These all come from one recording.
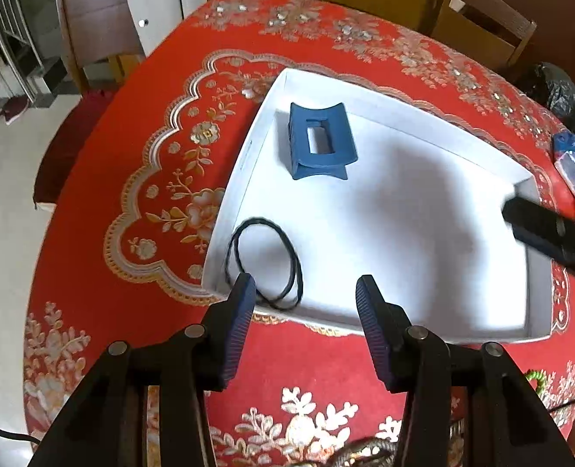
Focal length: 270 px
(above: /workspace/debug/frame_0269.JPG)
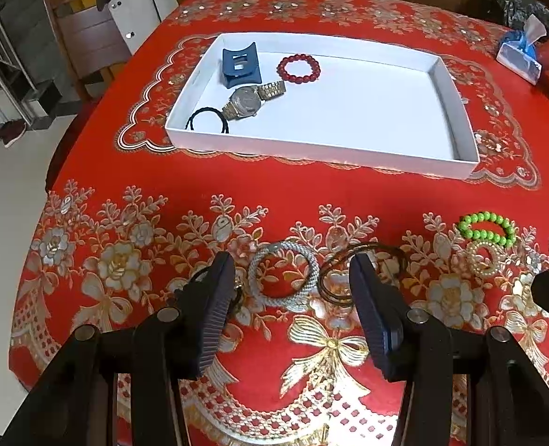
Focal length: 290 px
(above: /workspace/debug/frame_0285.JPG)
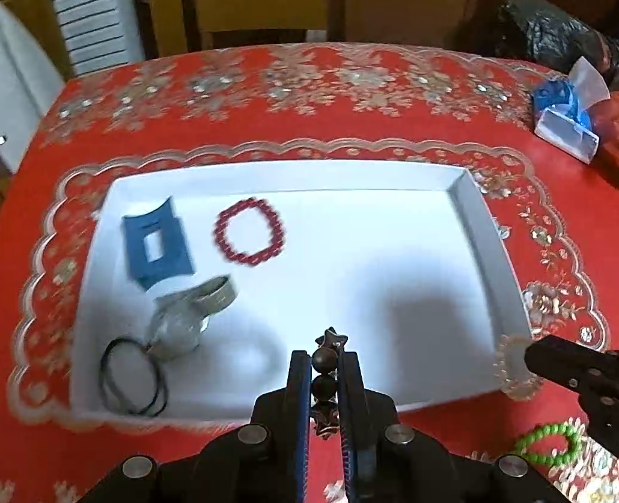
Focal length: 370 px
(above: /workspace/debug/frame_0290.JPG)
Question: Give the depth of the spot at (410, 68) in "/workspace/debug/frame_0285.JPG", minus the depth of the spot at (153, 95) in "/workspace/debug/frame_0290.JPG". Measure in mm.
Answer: -77

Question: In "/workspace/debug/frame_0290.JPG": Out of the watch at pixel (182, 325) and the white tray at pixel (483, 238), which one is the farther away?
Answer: white tray

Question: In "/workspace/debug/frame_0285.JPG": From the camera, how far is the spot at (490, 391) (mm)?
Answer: 48

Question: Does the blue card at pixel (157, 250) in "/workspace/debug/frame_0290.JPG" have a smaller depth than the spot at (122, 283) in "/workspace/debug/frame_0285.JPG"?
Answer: No

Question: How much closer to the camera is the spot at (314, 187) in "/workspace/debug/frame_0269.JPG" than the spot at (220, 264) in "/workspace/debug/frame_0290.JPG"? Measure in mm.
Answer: 82

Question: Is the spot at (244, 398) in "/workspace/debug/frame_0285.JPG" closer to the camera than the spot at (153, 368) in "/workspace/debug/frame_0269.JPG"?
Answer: No

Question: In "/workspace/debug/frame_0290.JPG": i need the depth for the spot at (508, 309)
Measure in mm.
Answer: 272

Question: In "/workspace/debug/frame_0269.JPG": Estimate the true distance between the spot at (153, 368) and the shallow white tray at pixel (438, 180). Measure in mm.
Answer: 274

